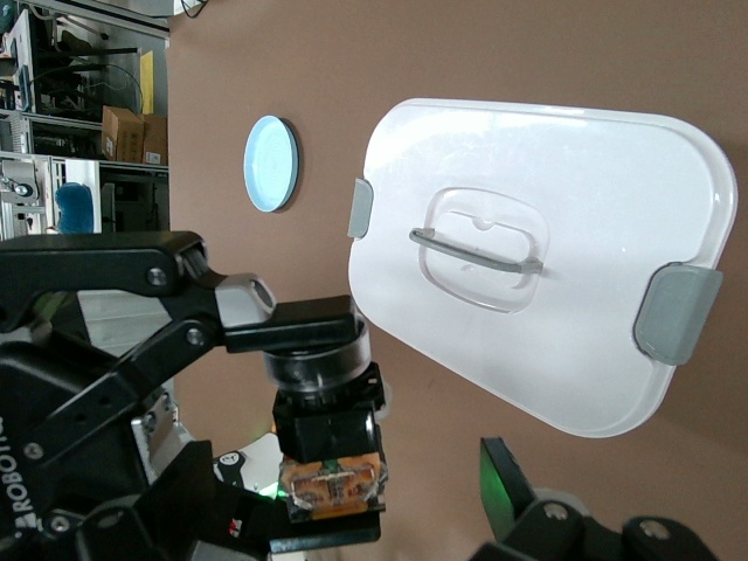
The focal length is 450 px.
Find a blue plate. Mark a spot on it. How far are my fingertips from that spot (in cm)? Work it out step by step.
Where the fingertips would meet: pixel (347, 446), depth ≈ 16.4 cm
Blue plate: pixel (271, 152), depth ≈ 89.8 cm
Ahead = object depth − fingertip depth = 89.8 − 16.4 = 73.4 cm
Right of the fingertips ≈ -19.8 cm
Down from the fingertips ≈ -31.8 cm
Total distance = √(ahead² + right² + down²) = √(73.4² + (-19.8)² + (-31.8)²) = 82.4 cm
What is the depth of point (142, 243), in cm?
16.0
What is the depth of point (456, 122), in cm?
39.5
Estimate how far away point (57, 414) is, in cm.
16.2
